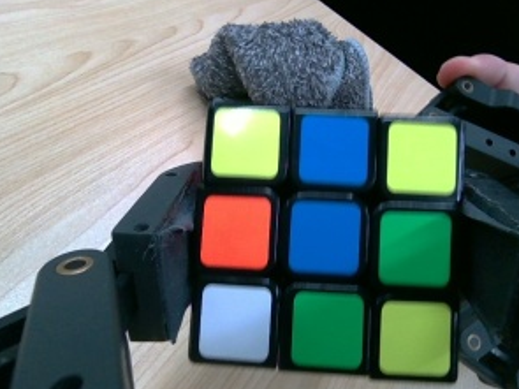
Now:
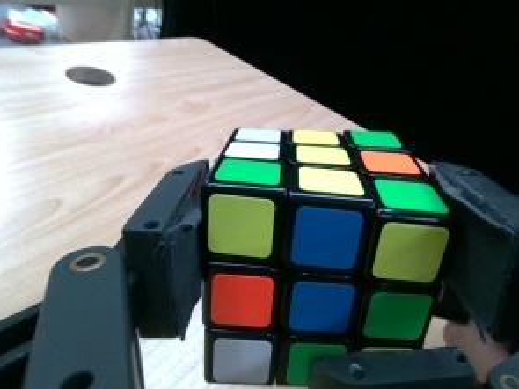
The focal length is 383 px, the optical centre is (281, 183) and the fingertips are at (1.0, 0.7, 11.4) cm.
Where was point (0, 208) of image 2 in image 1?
out of view
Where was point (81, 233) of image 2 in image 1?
[49, 115]
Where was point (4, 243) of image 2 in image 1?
out of view
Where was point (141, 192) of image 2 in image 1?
[114, 72]
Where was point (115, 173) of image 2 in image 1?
[81, 48]
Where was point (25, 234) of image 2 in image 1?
out of view
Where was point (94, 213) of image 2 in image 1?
[61, 94]
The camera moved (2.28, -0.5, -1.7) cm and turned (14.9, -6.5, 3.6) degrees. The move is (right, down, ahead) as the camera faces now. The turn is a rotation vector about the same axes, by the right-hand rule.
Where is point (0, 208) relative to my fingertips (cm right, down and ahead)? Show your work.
Same point in image 1: out of view, so can't triangulate
Depth ≈ 23.6 cm
Right of the camera ≈ -17.5 cm
Down from the camera ≈ 1.6 cm
From the fingertips = (right, down, depth) − fingertips = (-17.5, 1.6, 23.6) − (1.0, 0.7, 11.4) = (-18.5, 0.9, 12.2) cm
Between the fingers? no
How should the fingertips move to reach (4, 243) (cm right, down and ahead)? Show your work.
Same point in image 1: out of view, so can't triangulate
Depth ≈ 21.8 cm
Right of the camera ≈ -15.9 cm
Down from the camera ≈ 3.5 cm
From the fingertips = (right, down, depth) − fingertips = (-15.9, 3.5, 21.8) − (1.0, 0.7, 11.4) = (-16.9, 2.8, 10.4) cm
Between the fingers? no
